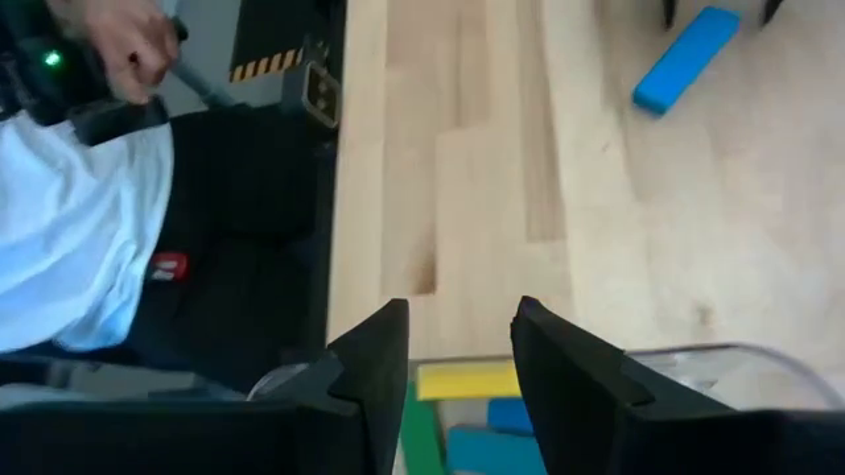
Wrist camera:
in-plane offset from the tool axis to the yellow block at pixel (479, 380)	right 21 millimetres / down 106 millimetres
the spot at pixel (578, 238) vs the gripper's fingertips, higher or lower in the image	higher
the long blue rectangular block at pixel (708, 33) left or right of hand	right
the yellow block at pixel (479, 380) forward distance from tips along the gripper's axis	106 millimetres
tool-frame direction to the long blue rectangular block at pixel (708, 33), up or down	up
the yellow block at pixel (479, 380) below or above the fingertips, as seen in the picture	below
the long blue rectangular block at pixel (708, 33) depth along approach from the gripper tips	215 millimetres
